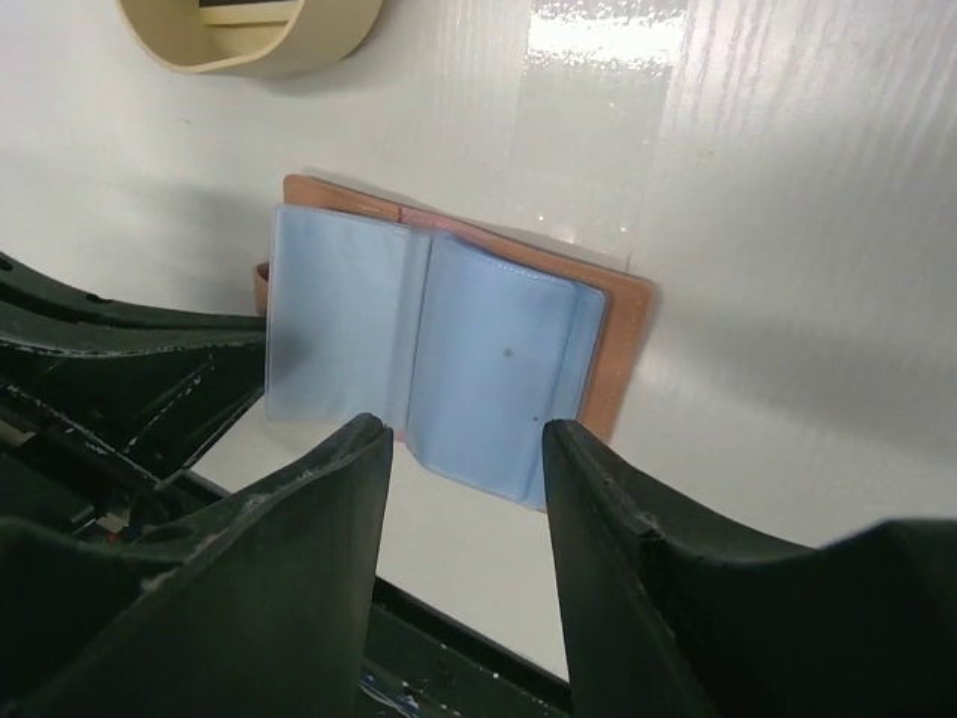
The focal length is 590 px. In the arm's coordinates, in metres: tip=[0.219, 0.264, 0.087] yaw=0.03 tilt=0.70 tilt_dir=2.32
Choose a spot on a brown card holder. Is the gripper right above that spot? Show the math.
Brown card holder: at (630, 292)
Going straight down, the gripper lands at: (562, 347)
Error right in the image: about 0.021 m
Error up in the image: about 0.021 m
Image right, in the arm's axes = (cos(yaw), sin(yaw)) = (cos(0.03), sin(0.03)) = (1.000, 0.030)
Image up, in the arm's axes = (-sin(yaw), cos(yaw)) = (-0.030, 1.000)
Move = error right * image right + error up * image up = 0.021 * (1.000, 0.030) + 0.021 * (-0.030, 1.000) = (0.020, 0.022) m
Target = tip + move = (0.219, 0.264) + (0.020, 0.022) = (0.239, 0.286) m
Length of the move = sqrt(0.020^2 + 0.022^2) = 0.030 m
Lined up (within 0.02 m)? 0.030 >= 0.02, so no
